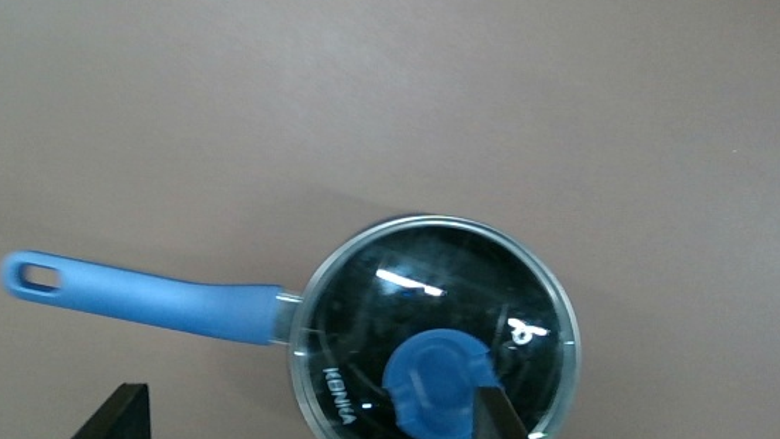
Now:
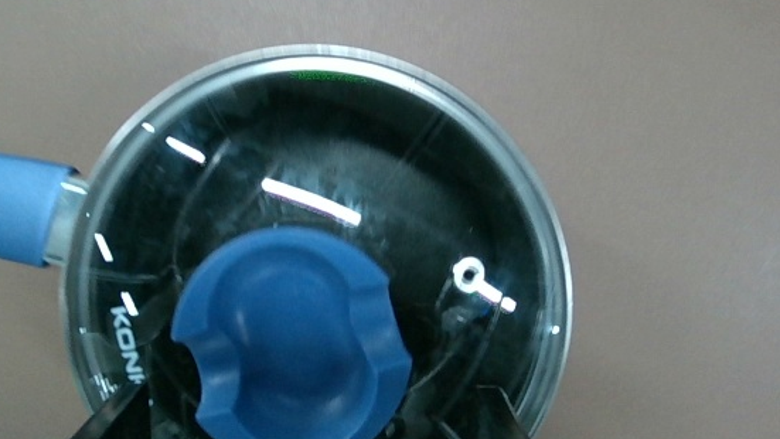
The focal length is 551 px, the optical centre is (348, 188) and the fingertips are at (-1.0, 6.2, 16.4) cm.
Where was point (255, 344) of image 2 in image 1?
[424, 385]
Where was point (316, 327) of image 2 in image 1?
[453, 374]
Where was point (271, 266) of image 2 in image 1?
[429, 347]
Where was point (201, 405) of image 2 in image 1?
[399, 418]
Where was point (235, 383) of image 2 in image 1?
[415, 405]
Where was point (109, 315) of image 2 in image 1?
[322, 372]
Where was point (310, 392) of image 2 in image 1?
[453, 406]
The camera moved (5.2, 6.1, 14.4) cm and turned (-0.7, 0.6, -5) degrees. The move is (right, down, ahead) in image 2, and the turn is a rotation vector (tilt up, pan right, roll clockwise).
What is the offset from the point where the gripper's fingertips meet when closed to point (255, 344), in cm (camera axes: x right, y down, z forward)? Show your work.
Match in image 1: (424, 385)
Lens distortion: small
Without the rotation = (424, 385) rotated by (0.7, -0.6, 5) degrees = (401, 383)
Disparity in x = 401 - 255 = 146 px
Pixels from centre = 401 - 348 = 53 px
Depth = (focal length * move right - pixels from centre * move ahead) / disparity = (551 * 5.2 - 53 * 14.4) / 146 = (2865.2 - 763.2) / 146 = 2102 / 146 = 14.4 cm
Right of the camera = (x - centre x) * depth / focal length = (255 - 348) * 14.4 / 551 = -2.4 cm
Down from the camera = (y - centre y) * depth / focal length = (344 - 188) * 14.4 / 551 = 4.1 cm
From the fingertips = (right, down, depth) - fingertips = (-2.4, 4.1, 14.4) - (-1.0, 6.2, 16.4) = (-1.4, -2.1, -2.0) cm
Would the fingertips close on that exact spot? no
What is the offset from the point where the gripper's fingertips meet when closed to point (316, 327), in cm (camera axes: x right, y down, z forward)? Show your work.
Match in image 1: (453, 374)
Lens distortion: small
Without the rotation = (453, 374) rotated by (0.7, -0.6, 5) degrees = (430, 374)
Disparity in x = 430 - 316 = 114 px
Pixels from centre = 430 - 348 = 82 px
Depth = (focal length * move right - pixels from centre * move ahead) / disparity = (551 * 5.2 - 82 * 14.4) / 114 = (2865.2 - 1180.8) / 114 = 1684.4 / 114 = 14.8 cm
Right of the camera = (x - centre x) * depth / focal length = (316 - 348) * 14.8 / 551 = -0.9 cm
Down from the camera = (y - centre y) * depth / focal length = (327 - 188) * 14.8 / 551 = 3.7 cm
From the fingertips = (right, down, depth) - fingertips = (-0.9, 3.7, 14.8) - (-1.0, 6.2, 16.4) = (0.1, -2.5, -1.6) cm
Would the fingertips close on that exact spot? no
